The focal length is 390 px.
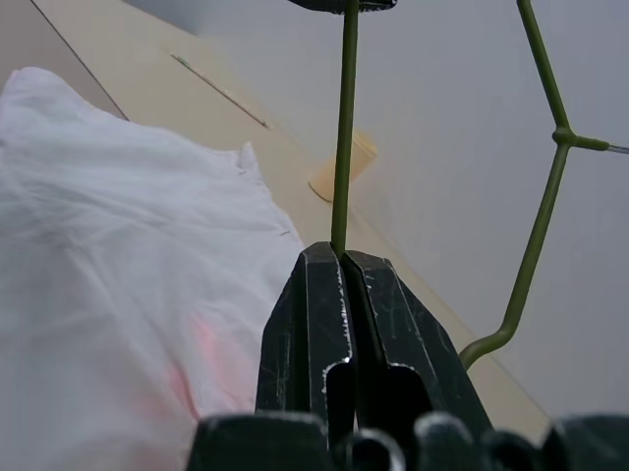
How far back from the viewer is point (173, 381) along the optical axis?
0.743ft

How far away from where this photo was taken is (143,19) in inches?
31.68

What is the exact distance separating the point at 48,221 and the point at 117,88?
311 mm

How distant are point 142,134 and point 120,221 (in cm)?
15.5

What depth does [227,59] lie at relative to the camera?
0.824m

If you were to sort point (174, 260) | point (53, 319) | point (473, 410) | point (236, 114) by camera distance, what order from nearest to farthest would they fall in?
1. point (473, 410)
2. point (53, 319)
3. point (174, 260)
4. point (236, 114)

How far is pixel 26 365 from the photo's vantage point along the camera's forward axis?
0.185 metres

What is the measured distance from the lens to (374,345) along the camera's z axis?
0.201ft

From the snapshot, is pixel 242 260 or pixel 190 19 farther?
pixel 190 19

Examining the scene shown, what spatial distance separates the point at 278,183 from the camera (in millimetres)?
579

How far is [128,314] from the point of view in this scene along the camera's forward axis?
23.8cm

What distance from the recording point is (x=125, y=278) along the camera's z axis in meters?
0.257

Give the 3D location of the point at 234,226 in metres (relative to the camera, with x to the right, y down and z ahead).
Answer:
(-0.077, -0.008, 0.396)

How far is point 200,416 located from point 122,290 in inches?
3.68

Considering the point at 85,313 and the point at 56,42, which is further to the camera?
the point at 56,42

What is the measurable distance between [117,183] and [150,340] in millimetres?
151

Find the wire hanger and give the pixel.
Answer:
(344, 127)

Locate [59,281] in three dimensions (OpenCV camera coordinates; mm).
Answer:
(-145, 27, 222)
